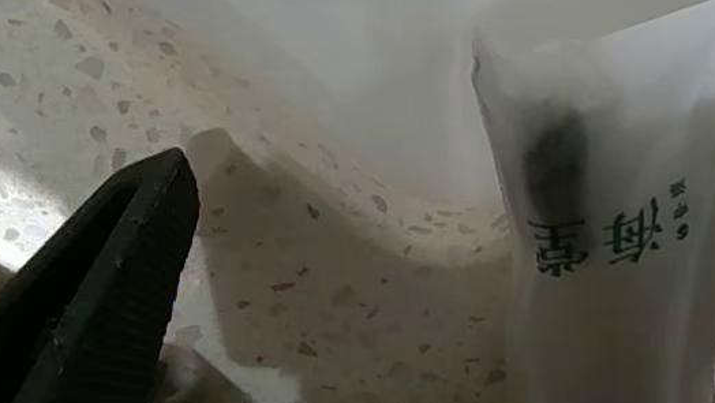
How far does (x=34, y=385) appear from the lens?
91mm

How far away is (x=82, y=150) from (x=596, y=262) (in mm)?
79

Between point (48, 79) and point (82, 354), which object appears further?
point (48, 79)

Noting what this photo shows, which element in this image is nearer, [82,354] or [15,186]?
[82,354]

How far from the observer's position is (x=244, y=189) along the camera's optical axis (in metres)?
0.141

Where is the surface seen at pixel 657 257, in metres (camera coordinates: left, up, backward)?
(-0.042, -0.008, -0.119)

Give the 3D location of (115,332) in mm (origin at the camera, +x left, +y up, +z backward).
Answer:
(28, -16, -107)

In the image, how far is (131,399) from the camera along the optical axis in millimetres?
114

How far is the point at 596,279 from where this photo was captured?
0.119m

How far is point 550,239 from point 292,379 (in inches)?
2.50

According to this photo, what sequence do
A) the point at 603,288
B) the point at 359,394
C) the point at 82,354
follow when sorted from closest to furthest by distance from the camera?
the point at 82,354
the point at 603,288
the point at 359,394

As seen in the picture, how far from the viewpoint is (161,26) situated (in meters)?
0.132

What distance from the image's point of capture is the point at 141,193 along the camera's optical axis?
0.123 m

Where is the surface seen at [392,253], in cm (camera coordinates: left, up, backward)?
(-0.6, -0.9, -14.5)

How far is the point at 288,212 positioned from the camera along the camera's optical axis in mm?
143

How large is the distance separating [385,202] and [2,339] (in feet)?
0.204

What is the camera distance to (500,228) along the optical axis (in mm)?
144

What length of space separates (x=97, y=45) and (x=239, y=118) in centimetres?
2.2

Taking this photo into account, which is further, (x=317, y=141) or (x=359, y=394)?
(x=359, y=394)

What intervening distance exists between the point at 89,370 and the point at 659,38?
77mm

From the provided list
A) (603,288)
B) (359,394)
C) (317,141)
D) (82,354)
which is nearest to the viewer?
(82,354)

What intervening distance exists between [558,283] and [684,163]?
0.023 metres

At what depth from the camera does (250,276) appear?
15.0 cm
